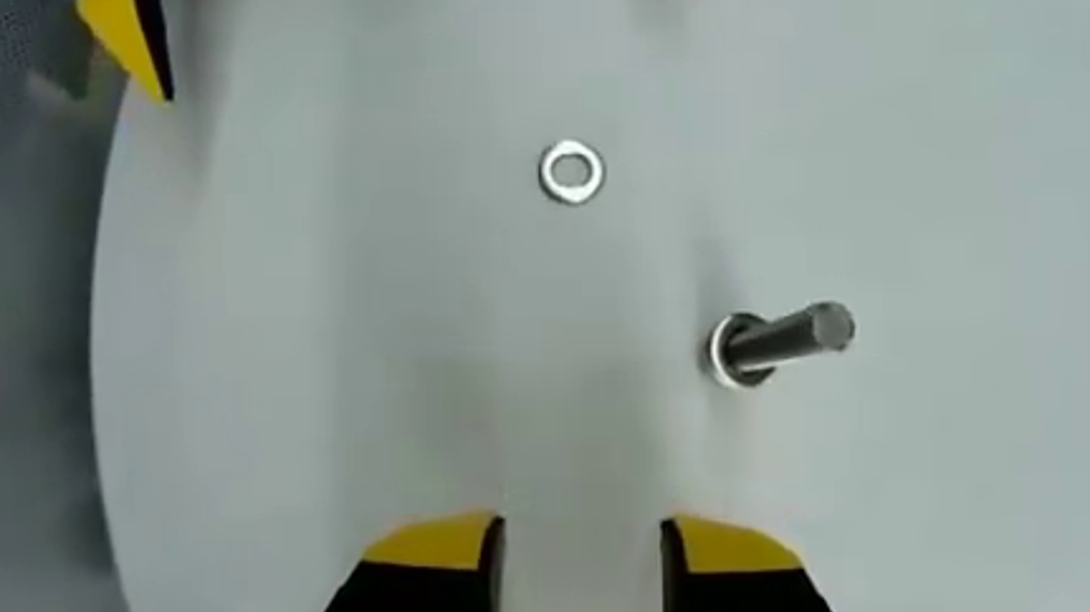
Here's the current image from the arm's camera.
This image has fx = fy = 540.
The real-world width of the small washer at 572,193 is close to 1.8 cm.
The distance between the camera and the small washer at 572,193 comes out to 15.1 cm.
